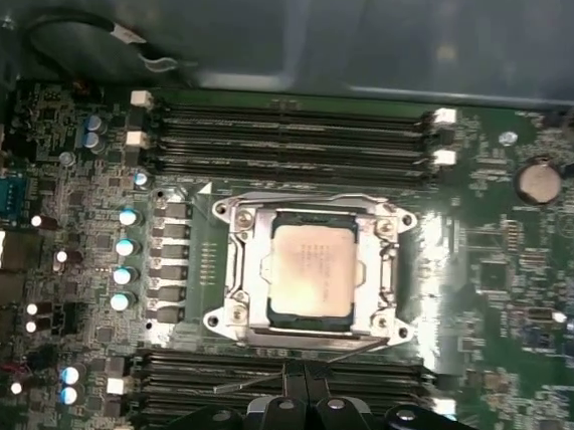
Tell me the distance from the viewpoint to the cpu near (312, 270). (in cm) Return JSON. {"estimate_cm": 19.4}
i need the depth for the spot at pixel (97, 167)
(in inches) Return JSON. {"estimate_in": 8.1}
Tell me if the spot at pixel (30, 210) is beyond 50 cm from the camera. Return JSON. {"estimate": false}
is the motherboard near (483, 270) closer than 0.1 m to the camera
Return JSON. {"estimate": false}
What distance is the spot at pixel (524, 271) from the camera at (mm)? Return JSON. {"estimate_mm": 205}
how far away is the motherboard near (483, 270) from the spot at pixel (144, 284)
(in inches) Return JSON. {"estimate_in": 6.8}
